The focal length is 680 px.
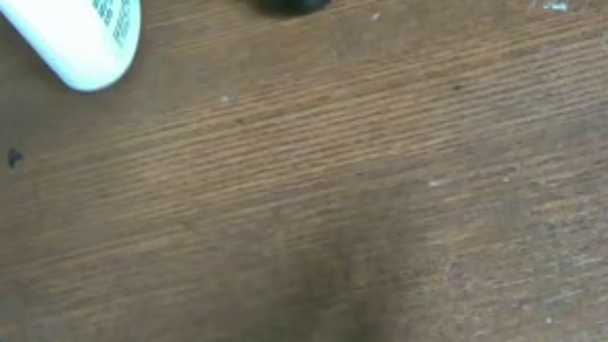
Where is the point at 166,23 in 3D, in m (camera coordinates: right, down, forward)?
(-0.047, -0.051, 0.231)

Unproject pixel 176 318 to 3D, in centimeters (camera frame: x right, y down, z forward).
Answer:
(-3.5, 4.0, 19.2)

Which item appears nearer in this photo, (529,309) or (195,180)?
(529,309)

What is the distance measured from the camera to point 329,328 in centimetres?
18.5

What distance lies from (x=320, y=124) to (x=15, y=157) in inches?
3.87

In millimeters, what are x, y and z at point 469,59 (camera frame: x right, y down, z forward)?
(52, -35, 209)

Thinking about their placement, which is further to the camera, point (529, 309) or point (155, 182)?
point (155, 182)

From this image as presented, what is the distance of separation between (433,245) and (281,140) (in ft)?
0.181

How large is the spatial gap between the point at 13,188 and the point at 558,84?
0.562 feet

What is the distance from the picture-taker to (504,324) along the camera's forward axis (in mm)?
179

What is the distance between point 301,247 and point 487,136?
63 mm

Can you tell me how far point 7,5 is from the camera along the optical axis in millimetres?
180

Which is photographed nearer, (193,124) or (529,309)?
(529,309)

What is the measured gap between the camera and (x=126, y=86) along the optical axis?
0.224 meters

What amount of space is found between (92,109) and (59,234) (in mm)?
42

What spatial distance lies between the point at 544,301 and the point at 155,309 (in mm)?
105

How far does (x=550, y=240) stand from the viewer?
0.185 metres

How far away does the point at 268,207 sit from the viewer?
0.658 ft

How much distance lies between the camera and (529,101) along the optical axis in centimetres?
20.1

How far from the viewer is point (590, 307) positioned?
0.177 m

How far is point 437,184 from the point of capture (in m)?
0.196
